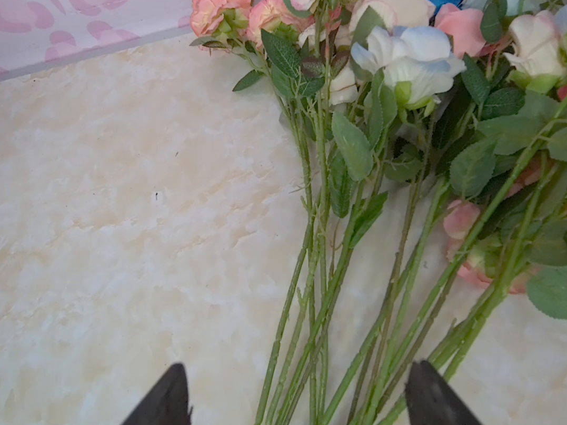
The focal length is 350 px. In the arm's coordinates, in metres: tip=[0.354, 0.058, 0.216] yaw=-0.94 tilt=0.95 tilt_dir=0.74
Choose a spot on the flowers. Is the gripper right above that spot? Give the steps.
Flowers: pixel (406, 60)
Where the gripper would land: (333, 378)
Offset right in the image ≈ 0.068 m
Offset up in the image ≈ 0.187 m
Image right, in the arm's axes = (cos(yaw), sin(yaw)) = (cos(-0.94), sin(-0.94)) = (0.590, -0.808)
Image up, in the arm's axes = (-sin(yaw), cos(yaw)) = (0.808, 0.590)
Move = offset right × image right + offset up × image up = 0.068 × (0.590, -0.808) + 0.187 × (0.808, 0.590) = (0.191, 0.055) m
New position = tip + move = (0.354, 0.058) + (0.191, 0.055) = (0.545, 0.113) m
Length of the move = √(0.191² + 0.055²) = 0.199 m
Lined up (within 0.02 m)? 0.199 ≥ 0.02, so no
